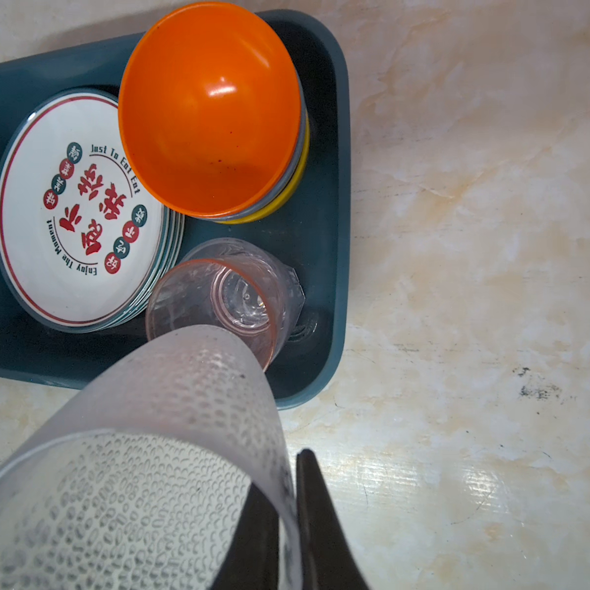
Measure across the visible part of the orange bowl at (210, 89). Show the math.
Real span ≈ 11.2 cm
Opposite edges: (118, 109), (300, 109)
Span in the image = 300 - 118 = 182 px
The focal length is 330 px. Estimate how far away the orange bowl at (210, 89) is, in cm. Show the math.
Distance = focal length * real span / span in the image = 330 * 11.2 / 182 = 20.3 cm
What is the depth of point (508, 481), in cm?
24.9
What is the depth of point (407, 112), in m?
0.263
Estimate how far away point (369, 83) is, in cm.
27.0
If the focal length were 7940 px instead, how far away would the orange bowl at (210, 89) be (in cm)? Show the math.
Distance = focal length * real span / span in the image = 7940 * 11.2 / 182 = 488.6 cm
